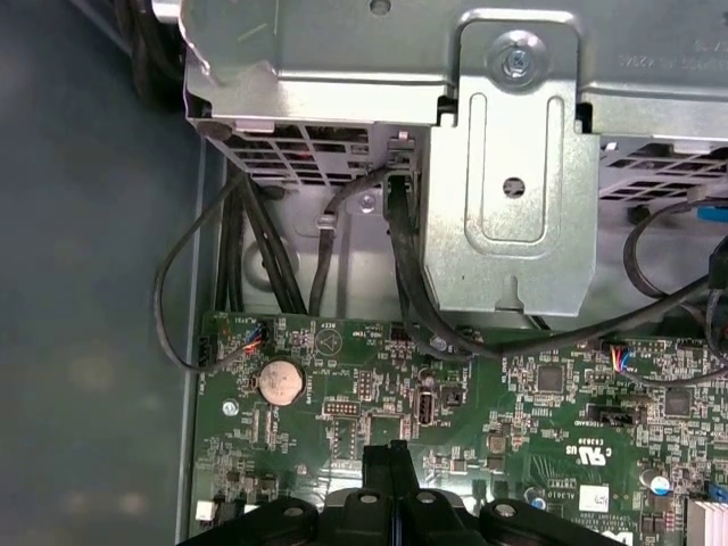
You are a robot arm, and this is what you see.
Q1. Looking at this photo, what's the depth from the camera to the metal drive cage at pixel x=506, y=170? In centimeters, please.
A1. Close to 12.7 centimeters.

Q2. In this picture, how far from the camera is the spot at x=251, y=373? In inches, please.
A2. That's 8.1 inches.

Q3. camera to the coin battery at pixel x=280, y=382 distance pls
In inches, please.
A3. Estimated at 8.0 inches.

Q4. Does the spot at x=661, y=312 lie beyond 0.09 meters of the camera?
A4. yes

